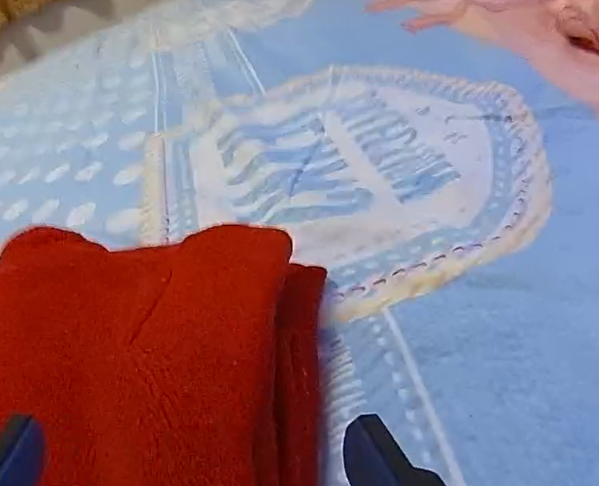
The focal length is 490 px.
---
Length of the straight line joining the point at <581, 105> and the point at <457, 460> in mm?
333 millimeters
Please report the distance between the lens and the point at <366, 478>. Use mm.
95 millimeters
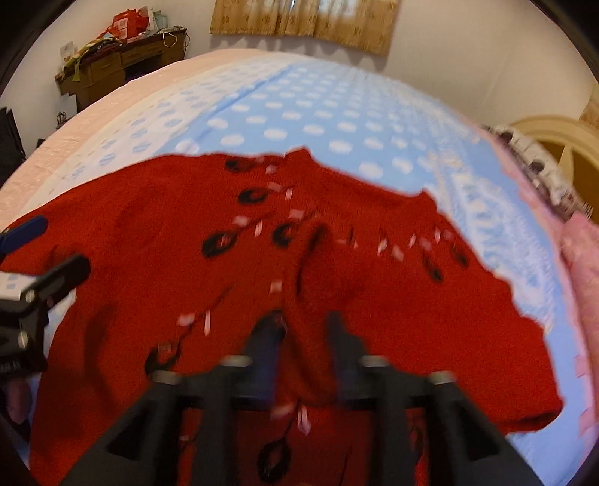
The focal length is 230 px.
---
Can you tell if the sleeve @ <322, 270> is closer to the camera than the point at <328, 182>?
yes
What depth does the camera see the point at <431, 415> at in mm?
54 millimeters
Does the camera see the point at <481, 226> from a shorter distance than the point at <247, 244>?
no
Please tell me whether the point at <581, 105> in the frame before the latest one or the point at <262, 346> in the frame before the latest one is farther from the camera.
the point at <581, 105> in the frame before the latest one
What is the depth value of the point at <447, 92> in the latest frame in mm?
1261 millimeters
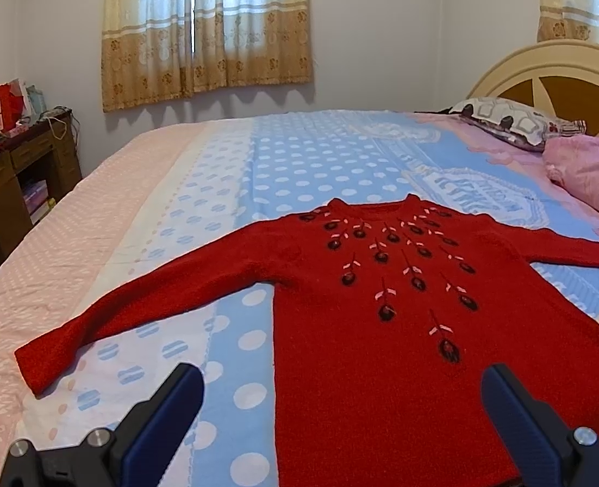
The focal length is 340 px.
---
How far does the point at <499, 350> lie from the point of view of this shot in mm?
267 millimeters
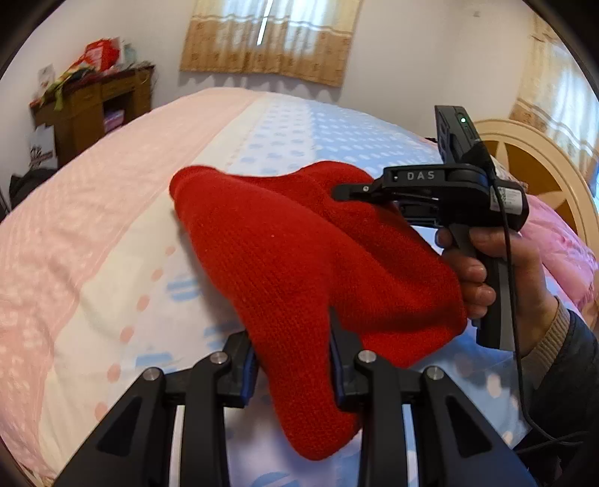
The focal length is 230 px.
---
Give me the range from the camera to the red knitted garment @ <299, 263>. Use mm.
108 millimeters
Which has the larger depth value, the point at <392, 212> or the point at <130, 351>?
the point at <392, 212>
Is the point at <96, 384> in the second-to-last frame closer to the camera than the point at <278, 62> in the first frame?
yes
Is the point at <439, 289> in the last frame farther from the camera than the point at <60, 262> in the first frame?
no
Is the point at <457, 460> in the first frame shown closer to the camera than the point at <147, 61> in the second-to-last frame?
yes
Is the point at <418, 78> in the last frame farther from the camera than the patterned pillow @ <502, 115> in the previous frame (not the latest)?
yes
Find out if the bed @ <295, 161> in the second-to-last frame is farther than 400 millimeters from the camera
yes
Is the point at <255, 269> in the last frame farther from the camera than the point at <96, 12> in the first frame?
no
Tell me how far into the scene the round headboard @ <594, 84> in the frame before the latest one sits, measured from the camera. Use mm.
826 millimeters
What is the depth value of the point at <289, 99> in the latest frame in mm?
928 millimeters
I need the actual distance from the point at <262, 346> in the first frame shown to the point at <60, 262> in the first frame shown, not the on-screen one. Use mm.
146 millimeters
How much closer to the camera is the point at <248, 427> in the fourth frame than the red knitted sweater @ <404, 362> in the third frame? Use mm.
165 millimeters
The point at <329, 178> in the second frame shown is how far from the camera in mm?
223 millimeters
